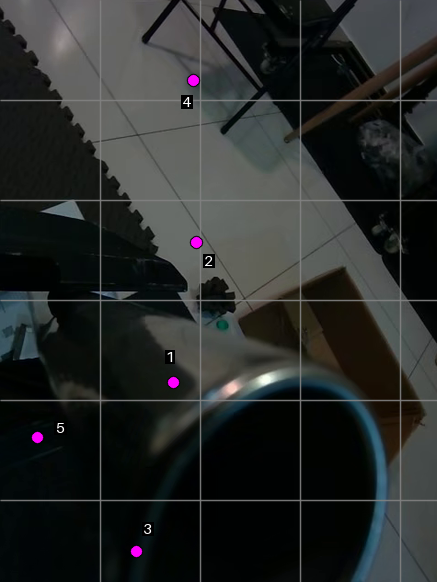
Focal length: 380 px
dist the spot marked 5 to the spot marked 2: 0.964 meters
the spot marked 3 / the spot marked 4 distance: 1.476 meters
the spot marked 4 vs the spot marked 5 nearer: The spot marked 5
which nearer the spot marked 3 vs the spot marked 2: The spot marked 3
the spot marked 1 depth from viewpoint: 0.047 meters
